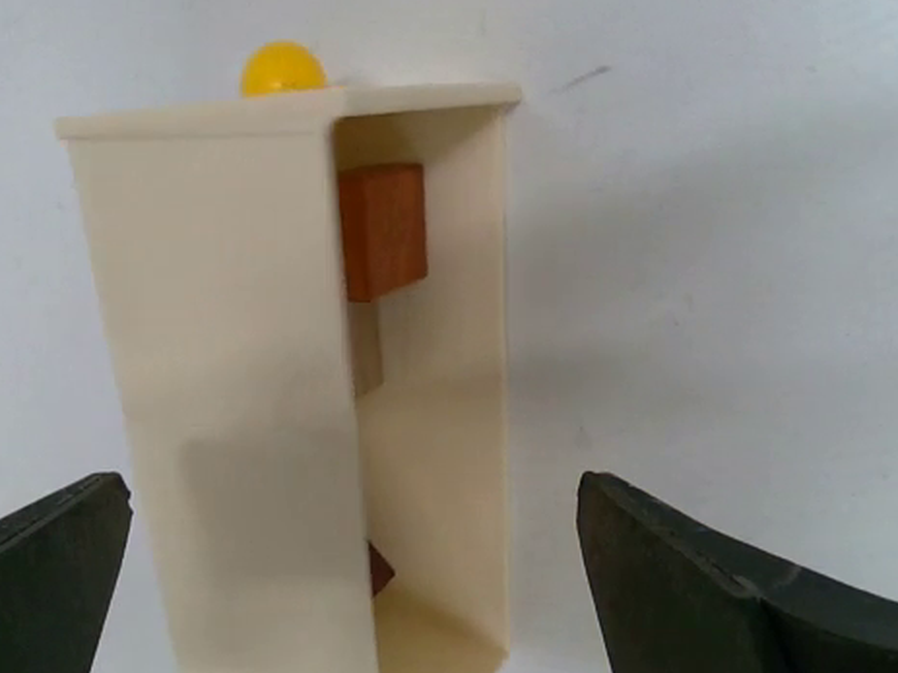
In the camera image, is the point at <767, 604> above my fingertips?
No.

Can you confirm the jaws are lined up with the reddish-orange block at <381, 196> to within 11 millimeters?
No.

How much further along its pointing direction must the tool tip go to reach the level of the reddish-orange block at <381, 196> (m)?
0.068 meters.

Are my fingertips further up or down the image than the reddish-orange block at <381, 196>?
Down.

